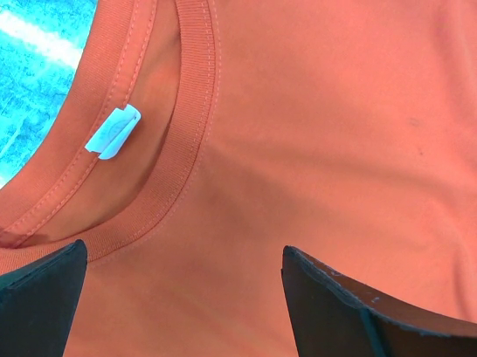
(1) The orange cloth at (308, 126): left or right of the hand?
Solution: right
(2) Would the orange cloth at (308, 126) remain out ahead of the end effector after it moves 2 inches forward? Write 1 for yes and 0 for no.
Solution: 1
